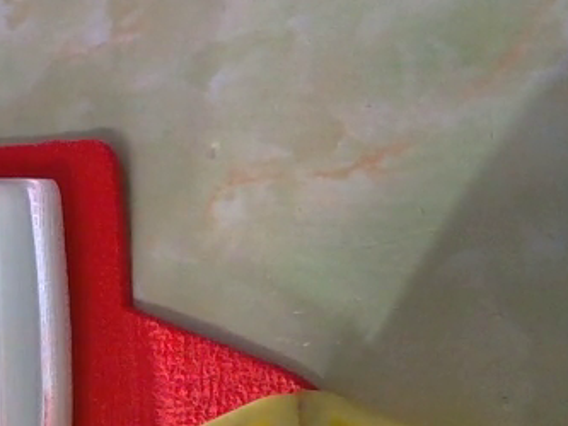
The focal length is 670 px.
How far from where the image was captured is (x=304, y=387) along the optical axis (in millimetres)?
99

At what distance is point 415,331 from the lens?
9.1 centimetres

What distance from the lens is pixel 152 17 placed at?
0.371ft

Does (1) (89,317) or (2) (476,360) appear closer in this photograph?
(2) (476,360)

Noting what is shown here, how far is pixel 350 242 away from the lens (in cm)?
9.6

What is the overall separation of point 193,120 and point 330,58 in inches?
1.04

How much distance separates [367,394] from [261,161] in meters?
0.038

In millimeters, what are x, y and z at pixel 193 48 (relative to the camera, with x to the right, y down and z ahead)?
(-15, -27, 109)

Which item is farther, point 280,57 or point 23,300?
point 23,300

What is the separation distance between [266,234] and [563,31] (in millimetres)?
50

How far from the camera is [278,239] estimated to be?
4.01 inches

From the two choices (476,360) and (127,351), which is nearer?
(476,360)

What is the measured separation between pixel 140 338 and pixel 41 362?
0.83 inches

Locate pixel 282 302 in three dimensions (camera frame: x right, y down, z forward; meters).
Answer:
(0.000, 0.013, 0.102)

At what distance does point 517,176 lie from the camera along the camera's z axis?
0.274ft

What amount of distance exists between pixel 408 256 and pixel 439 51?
0.028 metres

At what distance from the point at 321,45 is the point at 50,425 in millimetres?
82

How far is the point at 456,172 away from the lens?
0.087 m

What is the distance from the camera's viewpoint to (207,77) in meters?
0.108

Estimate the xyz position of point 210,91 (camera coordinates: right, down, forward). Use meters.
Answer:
(-0.012, -0.020, 0.107)

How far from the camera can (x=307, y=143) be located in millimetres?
99
